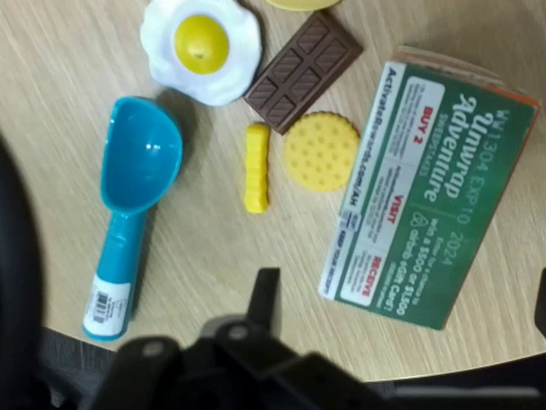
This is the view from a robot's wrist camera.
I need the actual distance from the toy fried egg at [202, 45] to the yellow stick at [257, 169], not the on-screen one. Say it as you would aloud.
seven centimetres
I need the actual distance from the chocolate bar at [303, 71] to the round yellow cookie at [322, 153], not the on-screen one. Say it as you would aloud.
five centimetres
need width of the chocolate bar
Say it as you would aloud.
three centimetres
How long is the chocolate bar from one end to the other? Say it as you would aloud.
seven centimetres
